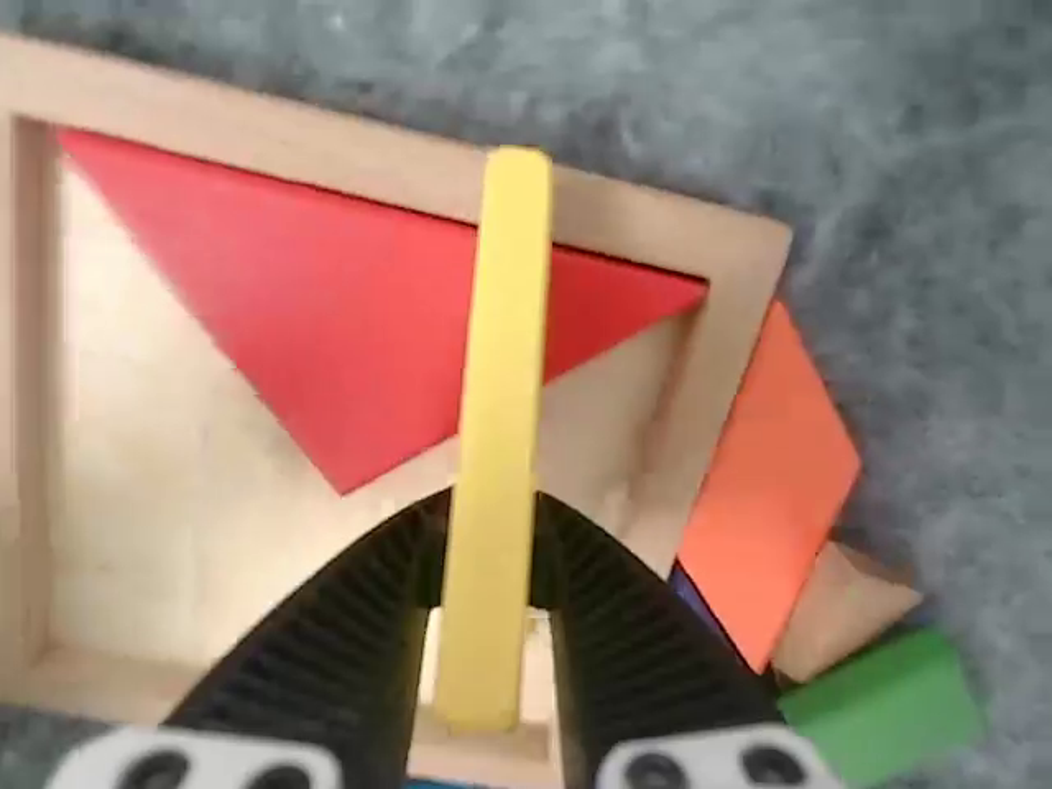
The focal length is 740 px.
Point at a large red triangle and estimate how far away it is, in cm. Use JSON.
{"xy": [329, 313], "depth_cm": 11.8}
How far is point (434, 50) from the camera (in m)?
0.109
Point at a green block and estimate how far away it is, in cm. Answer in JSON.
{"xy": [880, 701], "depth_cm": 13.7}
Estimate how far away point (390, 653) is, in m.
0.089
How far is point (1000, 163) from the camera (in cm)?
11.2
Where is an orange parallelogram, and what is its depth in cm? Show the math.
Location: (773, 475)
Opposite edges: (712, 464), (836, 512)
Size in the image = √((836 − 712)² + (512 − 464)²) = 133 px
Physical size ≈ 2.3 cm
Distance from the camera = focal length × physical size ÷ size in the image = 740 × 2.3 ÷ 133 = 12.8 cm
